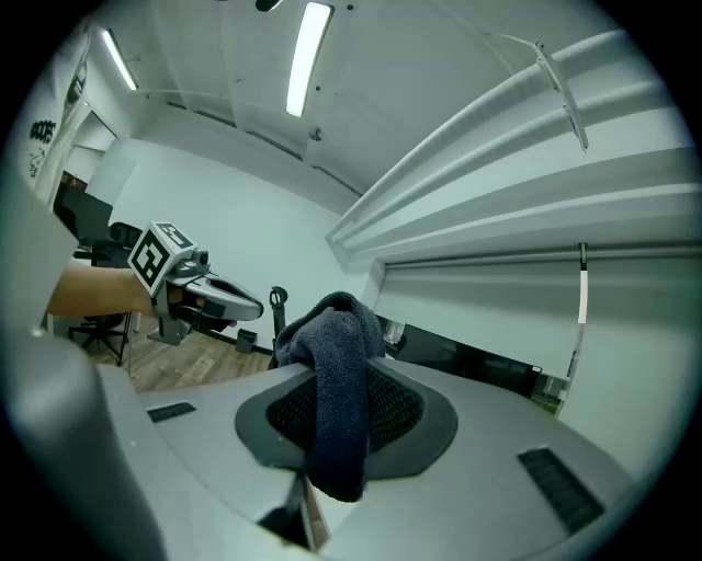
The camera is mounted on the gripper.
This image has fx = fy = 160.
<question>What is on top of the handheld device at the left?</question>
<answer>It is a white cube with black-and-white square markers on its faces.</answer>
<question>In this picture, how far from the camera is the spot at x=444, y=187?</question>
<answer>92.2 cm</answer>
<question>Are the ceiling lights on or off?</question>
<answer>The ceiling lights are on.</answer>
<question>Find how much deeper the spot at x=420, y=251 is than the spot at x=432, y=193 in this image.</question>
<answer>27.8 cm</answer>
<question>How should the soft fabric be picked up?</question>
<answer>Pinch a fold and lift gently.</answer>
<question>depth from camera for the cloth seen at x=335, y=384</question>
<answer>8.5 cm</answer>
